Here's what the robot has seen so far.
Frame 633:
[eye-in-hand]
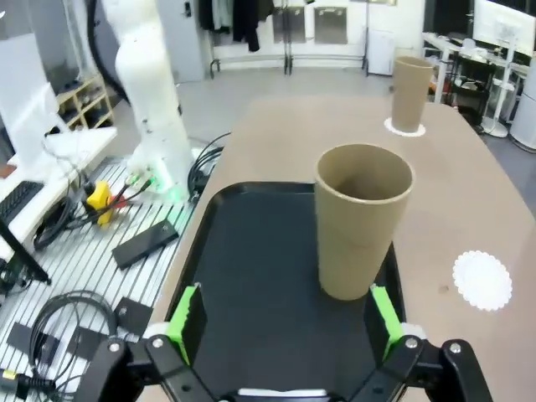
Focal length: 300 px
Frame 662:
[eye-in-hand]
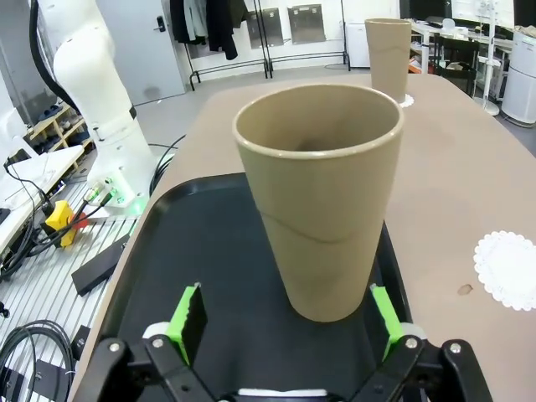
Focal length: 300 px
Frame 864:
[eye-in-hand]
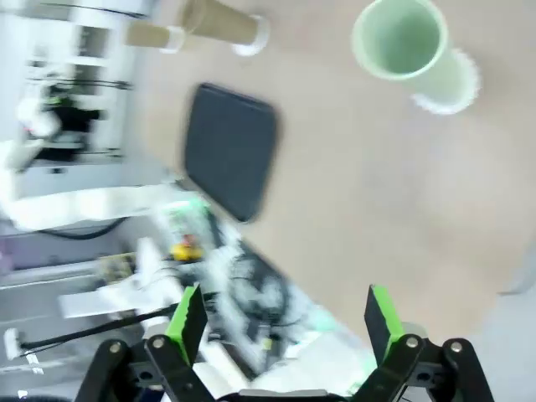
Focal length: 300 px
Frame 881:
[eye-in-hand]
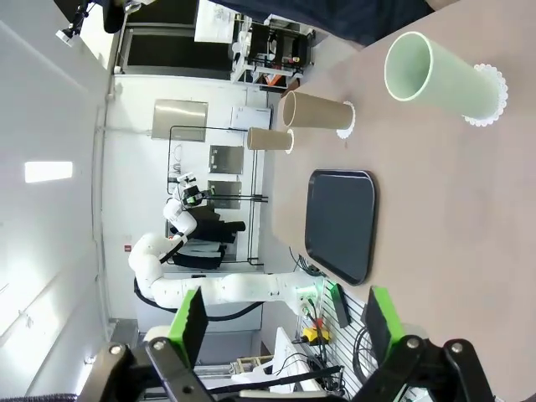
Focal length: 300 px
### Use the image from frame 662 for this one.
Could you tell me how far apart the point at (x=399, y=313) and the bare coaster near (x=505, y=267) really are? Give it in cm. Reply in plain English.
About 13.1 centimeters apart.

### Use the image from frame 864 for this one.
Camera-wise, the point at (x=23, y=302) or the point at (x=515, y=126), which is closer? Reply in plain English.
The point at (x=515, y=126), by the look of it.

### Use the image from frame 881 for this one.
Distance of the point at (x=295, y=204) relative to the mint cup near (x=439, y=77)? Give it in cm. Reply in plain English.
Estimated: 81.3 centimeters.

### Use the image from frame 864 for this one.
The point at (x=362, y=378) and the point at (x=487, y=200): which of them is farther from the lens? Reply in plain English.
The point at (x=362, y=378), by depth.

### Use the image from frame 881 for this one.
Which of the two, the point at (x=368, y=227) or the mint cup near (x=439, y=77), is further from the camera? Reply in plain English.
That would be the point at (x=368, y=227).

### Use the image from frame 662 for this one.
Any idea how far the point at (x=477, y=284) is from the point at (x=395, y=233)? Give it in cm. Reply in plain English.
It's about 9.8 centimeters.

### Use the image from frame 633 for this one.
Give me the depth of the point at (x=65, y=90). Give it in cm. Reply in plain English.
I'd say 238.4 centimeters.

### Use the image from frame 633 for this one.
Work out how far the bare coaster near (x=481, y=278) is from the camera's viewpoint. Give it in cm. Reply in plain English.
32.0 centimeters.

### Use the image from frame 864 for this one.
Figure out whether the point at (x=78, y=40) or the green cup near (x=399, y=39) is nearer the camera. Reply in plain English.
The green cup near (x=399, y=39) sits closer.

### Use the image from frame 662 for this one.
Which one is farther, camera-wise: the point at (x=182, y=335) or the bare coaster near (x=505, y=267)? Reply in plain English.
Looks like the bare coaster near (x=505, y=267).

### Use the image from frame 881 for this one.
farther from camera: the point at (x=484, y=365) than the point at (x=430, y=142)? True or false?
False.

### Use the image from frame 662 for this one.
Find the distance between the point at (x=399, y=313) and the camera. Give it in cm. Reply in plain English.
20.9 centimeters, roughly.

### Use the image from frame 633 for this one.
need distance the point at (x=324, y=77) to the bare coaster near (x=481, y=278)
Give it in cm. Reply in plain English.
Estimated: 363.6 centimeters.

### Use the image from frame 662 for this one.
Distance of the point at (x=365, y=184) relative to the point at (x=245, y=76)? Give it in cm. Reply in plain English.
It's about 407.7 centimeters.

